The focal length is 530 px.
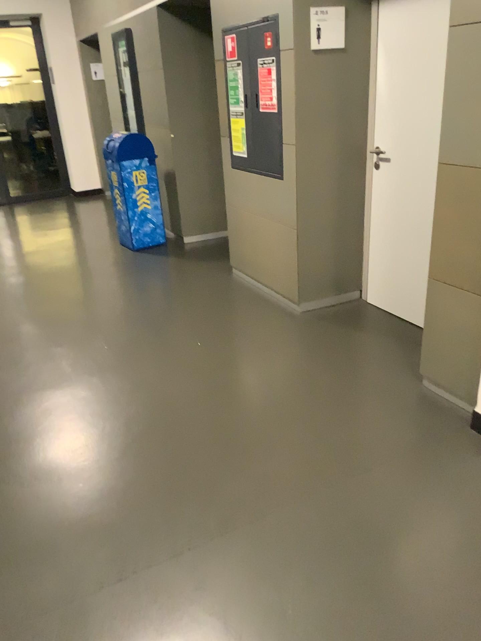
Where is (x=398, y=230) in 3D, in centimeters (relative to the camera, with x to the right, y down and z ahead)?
(96, -50, 321)

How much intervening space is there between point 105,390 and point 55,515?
88 centimetres

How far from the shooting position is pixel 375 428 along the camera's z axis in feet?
7.73

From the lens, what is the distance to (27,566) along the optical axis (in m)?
1.79

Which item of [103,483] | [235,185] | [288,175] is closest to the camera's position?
[103,483]

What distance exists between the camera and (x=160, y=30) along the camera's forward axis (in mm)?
4672

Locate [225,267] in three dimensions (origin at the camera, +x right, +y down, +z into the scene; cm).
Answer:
(-12, -39, 457)

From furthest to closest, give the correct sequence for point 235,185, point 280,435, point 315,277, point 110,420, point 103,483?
point 235,185 > point 315,277 > point 110,420 > point 280,435 > point 103,483

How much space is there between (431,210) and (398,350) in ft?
2.58

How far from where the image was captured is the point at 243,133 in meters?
3.62

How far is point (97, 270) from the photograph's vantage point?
4723 millimetres

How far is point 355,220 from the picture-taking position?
3.52 meters

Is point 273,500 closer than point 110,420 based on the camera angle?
Yes

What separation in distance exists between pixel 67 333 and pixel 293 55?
7.23 ft

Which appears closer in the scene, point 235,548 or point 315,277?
point 235,548

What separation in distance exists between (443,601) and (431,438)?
0.79 meters

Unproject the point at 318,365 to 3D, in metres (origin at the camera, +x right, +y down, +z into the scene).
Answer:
(0.43, 0.28, 2.89)

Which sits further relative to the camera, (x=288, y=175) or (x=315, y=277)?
(x=315, y=277)

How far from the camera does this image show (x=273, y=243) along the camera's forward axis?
3641mm

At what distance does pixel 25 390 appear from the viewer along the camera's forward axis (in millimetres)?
2869

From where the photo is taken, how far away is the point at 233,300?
12.6 ft

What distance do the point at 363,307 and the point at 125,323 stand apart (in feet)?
5.29

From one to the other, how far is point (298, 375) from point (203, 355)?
598 millimetres
